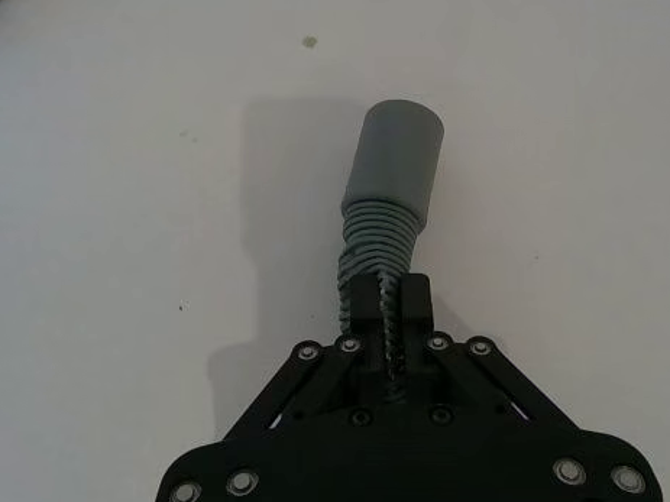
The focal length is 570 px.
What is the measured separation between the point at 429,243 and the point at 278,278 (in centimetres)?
4.9

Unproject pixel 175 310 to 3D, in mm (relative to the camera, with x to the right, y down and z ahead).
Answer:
(-48, 18, 178)

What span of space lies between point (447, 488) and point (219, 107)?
149mm

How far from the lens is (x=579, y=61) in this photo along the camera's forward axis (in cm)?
20.5

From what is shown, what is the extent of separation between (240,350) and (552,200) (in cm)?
11.2

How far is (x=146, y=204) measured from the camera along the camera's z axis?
0.622 ft

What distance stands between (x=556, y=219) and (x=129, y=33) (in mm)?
169

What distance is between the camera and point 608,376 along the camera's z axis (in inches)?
6.60

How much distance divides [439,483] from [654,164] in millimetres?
147

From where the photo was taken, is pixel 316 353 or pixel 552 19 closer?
pixel 316 353

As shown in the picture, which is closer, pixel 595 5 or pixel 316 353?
pixel 316 353

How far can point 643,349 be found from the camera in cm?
17.0

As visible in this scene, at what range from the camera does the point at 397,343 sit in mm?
157

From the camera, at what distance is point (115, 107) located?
0.20 m

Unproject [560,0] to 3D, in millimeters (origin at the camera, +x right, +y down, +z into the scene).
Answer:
(90, -100, 215)

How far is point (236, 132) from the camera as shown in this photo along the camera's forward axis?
0.20 m

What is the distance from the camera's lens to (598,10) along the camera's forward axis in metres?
0.21

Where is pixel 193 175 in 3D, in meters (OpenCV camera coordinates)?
(-0.047, -0.025, 0.192)

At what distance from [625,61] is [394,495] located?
0.18m

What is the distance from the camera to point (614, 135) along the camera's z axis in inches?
7.65
